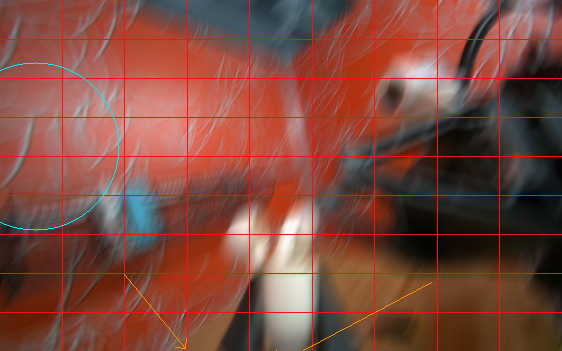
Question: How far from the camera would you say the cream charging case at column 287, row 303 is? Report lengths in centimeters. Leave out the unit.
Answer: 6.7

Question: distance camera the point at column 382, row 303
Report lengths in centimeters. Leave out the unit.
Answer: 51.7

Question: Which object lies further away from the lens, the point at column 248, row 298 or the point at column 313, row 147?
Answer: point at column 313, row 147

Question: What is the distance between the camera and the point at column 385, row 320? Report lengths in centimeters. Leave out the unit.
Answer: 44.0

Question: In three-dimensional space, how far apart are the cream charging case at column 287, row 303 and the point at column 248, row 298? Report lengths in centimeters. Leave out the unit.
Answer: 1.7

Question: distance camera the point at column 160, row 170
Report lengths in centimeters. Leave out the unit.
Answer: 60.8

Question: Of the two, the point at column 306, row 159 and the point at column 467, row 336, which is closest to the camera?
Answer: point at column 467, row 336

